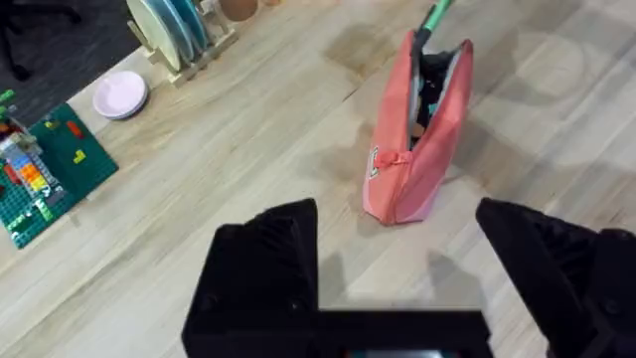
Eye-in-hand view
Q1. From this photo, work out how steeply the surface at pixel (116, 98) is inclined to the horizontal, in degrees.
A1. around 1 degree

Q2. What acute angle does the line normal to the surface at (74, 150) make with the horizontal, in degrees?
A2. around 89 degrees

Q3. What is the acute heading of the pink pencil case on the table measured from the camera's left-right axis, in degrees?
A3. around 71 degrees

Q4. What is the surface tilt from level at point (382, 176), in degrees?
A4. around 69 degrees

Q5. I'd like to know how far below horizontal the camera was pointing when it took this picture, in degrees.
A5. around 67 degrees

